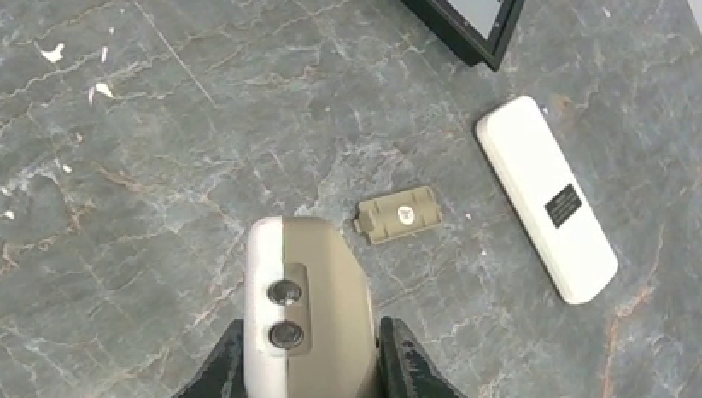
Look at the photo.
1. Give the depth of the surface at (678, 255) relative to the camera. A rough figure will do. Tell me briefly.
573 millimeters, roughly.
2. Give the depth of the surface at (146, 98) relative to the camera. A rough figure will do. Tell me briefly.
339 millimeters, roughly.
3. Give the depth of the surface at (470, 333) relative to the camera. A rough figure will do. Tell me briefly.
419 millimeters, roughly.
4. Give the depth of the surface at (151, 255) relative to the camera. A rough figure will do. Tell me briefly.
318 millimeters, roughly.
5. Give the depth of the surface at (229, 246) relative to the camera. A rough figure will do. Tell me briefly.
343 millimeters, roughly.
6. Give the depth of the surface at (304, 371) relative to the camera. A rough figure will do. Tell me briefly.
107 millimeters, roughly.
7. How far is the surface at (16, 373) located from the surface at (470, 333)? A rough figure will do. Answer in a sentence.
It comes to 244 millimeters.
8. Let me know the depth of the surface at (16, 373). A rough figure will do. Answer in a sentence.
I'd estimate 273 millimeters.
